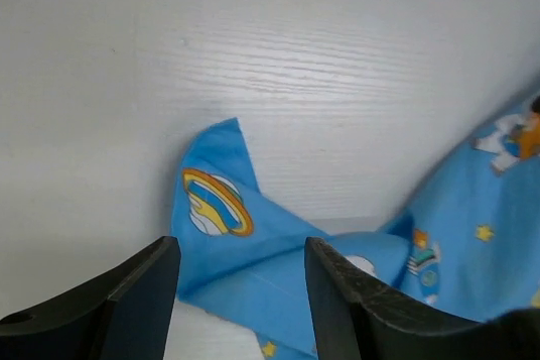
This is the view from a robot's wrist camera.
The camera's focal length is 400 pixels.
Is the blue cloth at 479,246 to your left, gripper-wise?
Nope.
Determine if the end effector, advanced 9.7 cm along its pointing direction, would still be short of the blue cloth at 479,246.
Nope.
